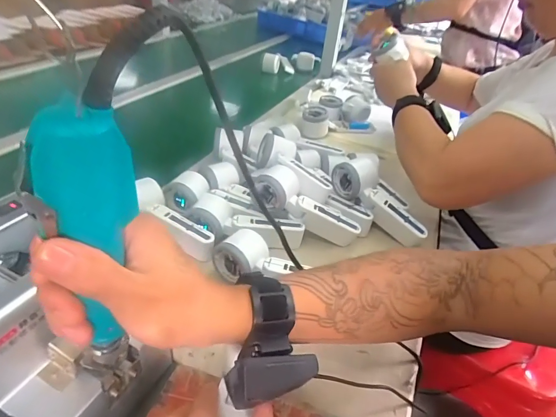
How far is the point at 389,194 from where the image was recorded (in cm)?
61.2

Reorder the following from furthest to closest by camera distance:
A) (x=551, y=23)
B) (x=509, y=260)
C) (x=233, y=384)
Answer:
(x=551, y=23)
(x=509, y=260)
(x=233, y=384)

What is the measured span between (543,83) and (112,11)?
1413 millimetres

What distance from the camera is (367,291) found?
12.49 inches

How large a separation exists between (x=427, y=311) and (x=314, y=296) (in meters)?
0.108

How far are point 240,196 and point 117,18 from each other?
1136 millimetres

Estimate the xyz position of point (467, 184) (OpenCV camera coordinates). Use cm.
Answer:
(25.5, -3.3, 49.8)

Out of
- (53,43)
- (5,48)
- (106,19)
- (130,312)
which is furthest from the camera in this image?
(106,19)

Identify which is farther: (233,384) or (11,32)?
(11,32)

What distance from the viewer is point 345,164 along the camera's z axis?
561 mm

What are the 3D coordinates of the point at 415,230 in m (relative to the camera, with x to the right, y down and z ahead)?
(0.202, 0.032, 0.542)

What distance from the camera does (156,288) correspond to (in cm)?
22.1

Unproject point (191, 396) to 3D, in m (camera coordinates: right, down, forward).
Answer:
(-0.075, 0.162, 0.319)

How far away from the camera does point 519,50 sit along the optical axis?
132.6 centimetres

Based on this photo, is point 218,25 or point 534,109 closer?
point 534,109

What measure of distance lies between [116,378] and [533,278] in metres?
0.331

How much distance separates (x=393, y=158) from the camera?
79.6 cm

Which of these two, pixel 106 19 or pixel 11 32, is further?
pixel 106 19

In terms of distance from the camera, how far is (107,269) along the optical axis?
0.200m

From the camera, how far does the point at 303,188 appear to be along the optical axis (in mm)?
556

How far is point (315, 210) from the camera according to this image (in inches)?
20.57

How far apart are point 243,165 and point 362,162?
13.77 inches

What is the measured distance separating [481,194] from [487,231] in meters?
0.133
